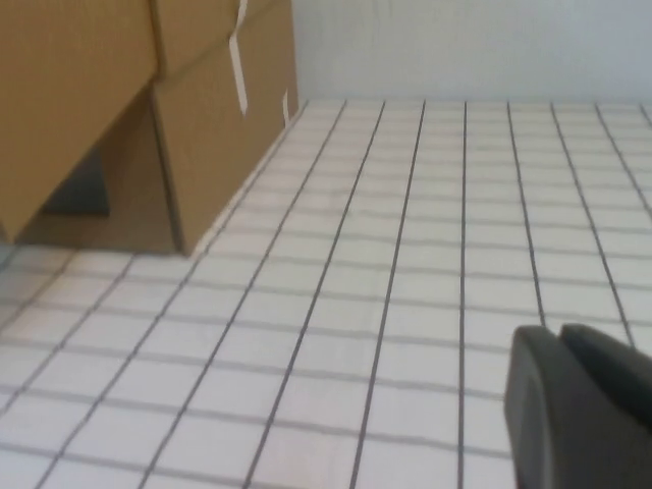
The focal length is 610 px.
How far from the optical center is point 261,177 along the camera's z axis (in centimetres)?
56.4

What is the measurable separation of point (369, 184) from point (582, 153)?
0.200m

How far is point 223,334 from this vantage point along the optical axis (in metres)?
0.373

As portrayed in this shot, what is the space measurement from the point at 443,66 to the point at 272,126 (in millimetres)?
207

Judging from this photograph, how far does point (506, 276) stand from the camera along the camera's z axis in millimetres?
409

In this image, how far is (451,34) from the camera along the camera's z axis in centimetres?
65.4

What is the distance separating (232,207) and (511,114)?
32.7 centimetres

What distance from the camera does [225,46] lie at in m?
0.482

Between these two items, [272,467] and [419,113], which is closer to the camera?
[272,467]

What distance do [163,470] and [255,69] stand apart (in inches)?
14.71

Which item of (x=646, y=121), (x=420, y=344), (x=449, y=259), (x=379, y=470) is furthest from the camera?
(x=646, y=121)

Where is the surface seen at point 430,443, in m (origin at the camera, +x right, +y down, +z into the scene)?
(0.054, 0.092, 0.294)

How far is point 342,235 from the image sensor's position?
466 millimetres

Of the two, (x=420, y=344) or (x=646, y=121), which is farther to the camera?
(x=646, y=121)

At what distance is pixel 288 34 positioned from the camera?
64.2 centimetres

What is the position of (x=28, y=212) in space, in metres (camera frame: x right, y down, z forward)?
(-0.125, -0.017, 0.269)

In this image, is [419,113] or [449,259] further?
[419,113]

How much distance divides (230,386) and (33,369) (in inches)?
4.66

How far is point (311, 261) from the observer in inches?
17.26

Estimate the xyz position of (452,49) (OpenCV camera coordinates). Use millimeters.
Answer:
(145, -216, 663)

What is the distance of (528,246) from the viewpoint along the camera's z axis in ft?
1.442

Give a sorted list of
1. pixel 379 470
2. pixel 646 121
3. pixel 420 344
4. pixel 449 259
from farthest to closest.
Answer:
pixel 646 121 > pixel 449 259 > pixel 420 344 > pixel 379 470

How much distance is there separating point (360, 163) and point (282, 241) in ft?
0.504
